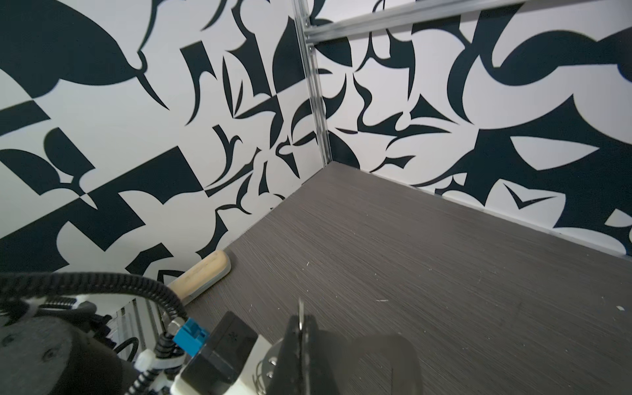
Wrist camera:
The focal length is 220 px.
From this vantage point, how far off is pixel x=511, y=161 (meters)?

0.481 meters

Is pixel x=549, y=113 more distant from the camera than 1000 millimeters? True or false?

false

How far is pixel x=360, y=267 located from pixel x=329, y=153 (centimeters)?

50.9 centimeters

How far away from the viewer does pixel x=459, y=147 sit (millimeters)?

542 millimeters

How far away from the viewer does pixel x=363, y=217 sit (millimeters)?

630 millimeters

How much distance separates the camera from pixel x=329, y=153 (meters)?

0.906 meters

